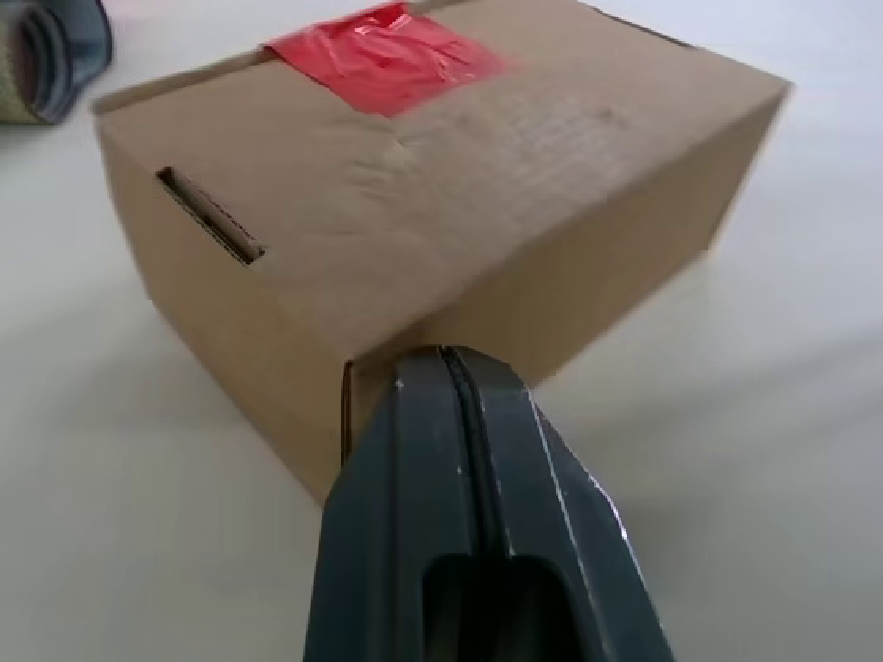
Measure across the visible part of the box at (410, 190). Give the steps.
True size ≈ 15.2 cm
Opposite edges: (170, 321), (683, 44)
Size in the image = √((683 − 170)² + (321 − 44)²) = 583 px
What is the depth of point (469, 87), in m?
0.143
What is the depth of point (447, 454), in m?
0.066
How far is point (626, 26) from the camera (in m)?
0.175
